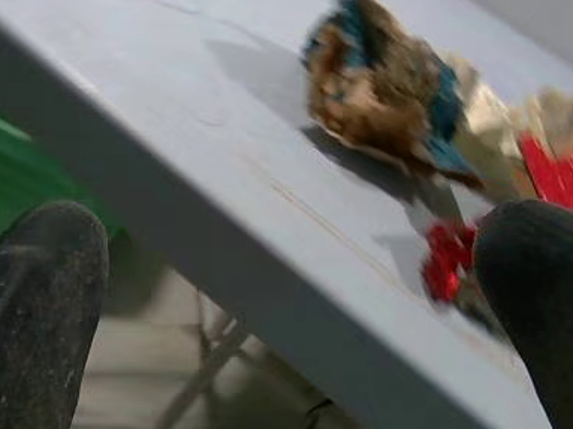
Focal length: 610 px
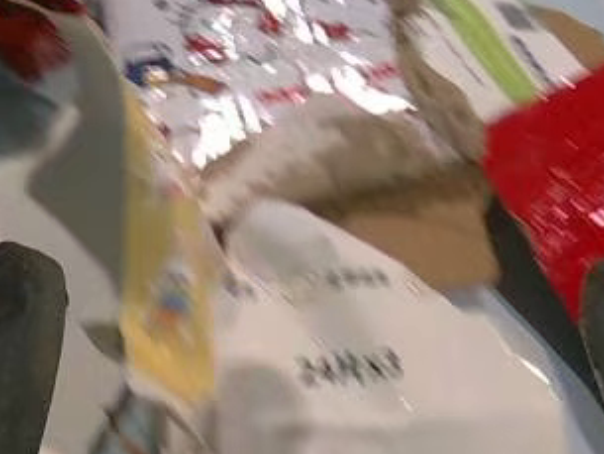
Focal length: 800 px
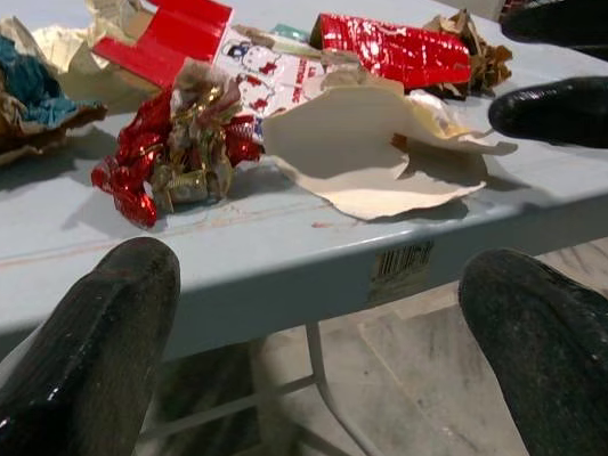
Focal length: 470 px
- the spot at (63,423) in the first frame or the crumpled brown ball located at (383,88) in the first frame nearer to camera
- The spot at (63,423) in the first frame
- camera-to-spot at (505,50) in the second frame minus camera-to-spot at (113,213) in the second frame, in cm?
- 8.3 centimetres
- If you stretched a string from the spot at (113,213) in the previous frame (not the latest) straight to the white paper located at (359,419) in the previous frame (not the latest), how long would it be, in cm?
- 6.7 centimetres
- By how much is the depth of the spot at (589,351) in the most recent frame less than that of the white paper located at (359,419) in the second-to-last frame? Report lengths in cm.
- 8.8 centimetres
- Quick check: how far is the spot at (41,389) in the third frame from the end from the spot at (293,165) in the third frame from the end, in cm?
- 20.8 centimetres
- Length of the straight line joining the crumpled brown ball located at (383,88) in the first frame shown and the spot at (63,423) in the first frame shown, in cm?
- 27.3 centimetres
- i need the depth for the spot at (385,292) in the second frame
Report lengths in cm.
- 16.7 centimetres
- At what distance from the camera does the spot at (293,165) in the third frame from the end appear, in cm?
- 27.4 centimetres
